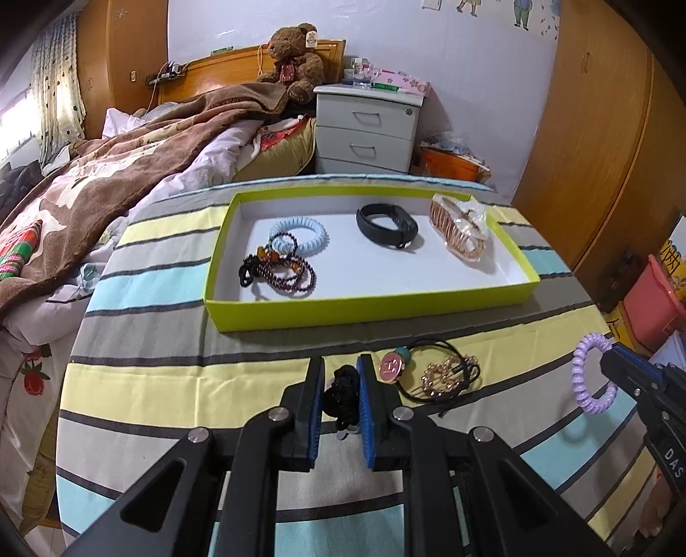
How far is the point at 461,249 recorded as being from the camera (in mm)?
239

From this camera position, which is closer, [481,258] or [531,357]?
[531,357]

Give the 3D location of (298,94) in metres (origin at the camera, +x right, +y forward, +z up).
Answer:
(-0.162, 0.813, 0.791)

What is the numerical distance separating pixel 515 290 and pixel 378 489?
18.6cm

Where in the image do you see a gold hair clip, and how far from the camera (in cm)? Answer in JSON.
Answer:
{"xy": [442, 377], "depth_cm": 16.3}

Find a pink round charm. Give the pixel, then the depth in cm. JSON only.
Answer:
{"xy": [391, 365], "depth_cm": 16.0}

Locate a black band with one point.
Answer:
[386, 225]

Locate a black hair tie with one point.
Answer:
[343,396]

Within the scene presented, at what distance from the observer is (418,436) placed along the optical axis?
0.225ft

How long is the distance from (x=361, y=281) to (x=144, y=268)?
21.5 cm

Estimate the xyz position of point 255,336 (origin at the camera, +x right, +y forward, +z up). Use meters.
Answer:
(-0.058, 0.176, -0.029)

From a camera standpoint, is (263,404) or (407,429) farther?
(263,404)

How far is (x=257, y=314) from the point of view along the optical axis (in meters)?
0.162

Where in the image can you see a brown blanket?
(107, 180)

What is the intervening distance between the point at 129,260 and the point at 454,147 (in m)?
1.347

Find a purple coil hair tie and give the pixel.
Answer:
(594, 373)

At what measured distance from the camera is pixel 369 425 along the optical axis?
0.077 meters

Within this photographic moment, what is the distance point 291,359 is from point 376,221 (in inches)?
6.94

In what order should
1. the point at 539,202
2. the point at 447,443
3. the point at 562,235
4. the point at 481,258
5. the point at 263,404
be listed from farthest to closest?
the point at 539,202 > the point at 562,235 > the point at 481,258 > the point at 263,404 > the point at 447,443

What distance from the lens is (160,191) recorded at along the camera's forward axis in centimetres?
41.5

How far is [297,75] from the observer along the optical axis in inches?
32.02

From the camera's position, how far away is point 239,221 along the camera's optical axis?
9.95 inches

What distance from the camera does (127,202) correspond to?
386 mm
